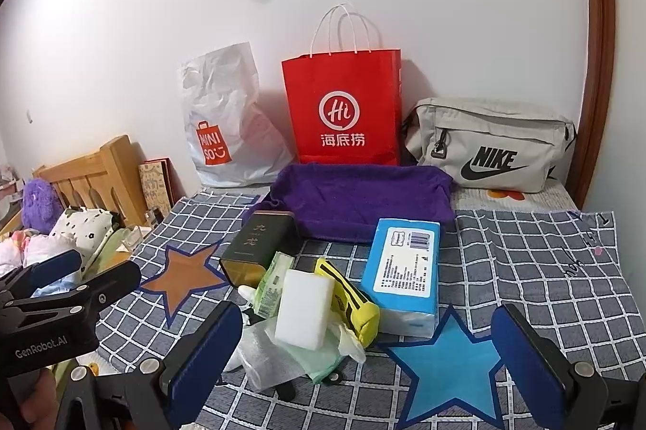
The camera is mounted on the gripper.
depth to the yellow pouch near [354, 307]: 29.1 centimetres
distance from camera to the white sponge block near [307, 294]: 29.5 centimetres
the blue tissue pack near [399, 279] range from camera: 33.4 centimetres
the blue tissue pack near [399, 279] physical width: 8.8 centimetres
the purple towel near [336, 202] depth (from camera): 57.1 centimetres
